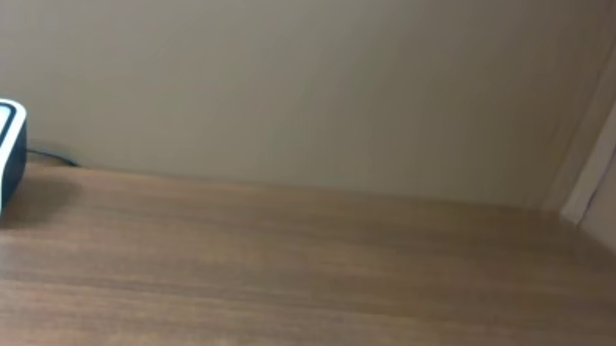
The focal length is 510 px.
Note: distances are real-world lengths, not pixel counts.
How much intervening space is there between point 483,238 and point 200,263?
353 millimetres

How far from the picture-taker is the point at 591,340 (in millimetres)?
482

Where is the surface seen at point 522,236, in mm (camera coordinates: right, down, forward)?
(260, 79, 660)

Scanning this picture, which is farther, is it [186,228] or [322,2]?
[322,2]

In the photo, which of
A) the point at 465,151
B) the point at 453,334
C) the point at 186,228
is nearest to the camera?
the point at 453,334

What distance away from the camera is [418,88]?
0.650 metres

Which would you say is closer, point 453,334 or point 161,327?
point 161,327

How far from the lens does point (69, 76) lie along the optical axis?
1.810 feet

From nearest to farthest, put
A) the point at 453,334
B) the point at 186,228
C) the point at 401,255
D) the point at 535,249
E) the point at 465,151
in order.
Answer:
the point at 453,334
the point at 186,228
the point at 401,255
the point at 535,249
the point at 465,151

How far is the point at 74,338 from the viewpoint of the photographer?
336 millimetres

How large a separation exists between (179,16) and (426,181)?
0.381 metres

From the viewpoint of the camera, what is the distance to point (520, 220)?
708 millimetres

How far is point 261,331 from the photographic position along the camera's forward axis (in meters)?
0.391

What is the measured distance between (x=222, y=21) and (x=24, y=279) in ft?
1.118

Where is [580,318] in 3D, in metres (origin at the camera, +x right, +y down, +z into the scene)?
(0.255, 0.138, 0.512)

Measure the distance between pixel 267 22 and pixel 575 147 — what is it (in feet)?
1.454

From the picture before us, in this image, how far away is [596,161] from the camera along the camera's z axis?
72.1 cm

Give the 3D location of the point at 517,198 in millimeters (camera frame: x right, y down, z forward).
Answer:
(287, 37, 747)

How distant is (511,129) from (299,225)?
322mm

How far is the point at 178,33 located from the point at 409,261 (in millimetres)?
351

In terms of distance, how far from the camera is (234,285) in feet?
1.439

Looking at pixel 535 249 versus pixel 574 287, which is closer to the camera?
pixel 574 287

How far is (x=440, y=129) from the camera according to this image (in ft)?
2.230
